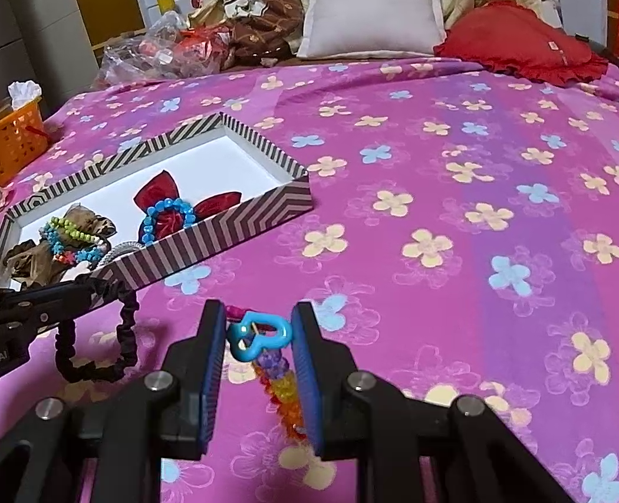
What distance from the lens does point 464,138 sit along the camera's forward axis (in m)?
0.401

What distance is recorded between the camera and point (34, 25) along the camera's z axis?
3.802 ft

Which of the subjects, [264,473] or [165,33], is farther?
[165,33]

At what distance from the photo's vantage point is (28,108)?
52.1cm

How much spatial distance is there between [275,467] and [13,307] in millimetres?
168

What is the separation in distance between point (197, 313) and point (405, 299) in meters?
0.149

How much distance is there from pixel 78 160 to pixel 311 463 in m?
0.547

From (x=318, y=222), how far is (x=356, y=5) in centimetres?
83.7

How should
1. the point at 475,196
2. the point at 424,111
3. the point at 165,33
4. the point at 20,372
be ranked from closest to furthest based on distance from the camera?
the point at 20,372 < the point at 475,196 < the point at 424,111 < the point at 165,33

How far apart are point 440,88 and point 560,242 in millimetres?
386

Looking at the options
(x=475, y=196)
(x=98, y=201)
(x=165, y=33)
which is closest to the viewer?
(x=475, y=196)

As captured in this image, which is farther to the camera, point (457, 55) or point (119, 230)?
point (457, 55)

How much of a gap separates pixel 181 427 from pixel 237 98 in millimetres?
639

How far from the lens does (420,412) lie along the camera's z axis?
0.246 feet

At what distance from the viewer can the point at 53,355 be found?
9.01 inches

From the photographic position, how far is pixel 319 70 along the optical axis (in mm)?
641

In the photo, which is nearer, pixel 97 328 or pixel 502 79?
pixel 97 328

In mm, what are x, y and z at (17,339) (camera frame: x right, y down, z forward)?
(-126, 44, 118)

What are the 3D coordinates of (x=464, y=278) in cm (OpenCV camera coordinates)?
(11.5, 2.1, 24.9)

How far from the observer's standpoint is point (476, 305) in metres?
0.231

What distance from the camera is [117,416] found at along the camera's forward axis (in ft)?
0.200

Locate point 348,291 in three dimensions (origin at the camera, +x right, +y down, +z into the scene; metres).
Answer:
(0.028, 0.028, 0.257)

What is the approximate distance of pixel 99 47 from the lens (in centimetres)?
121.7
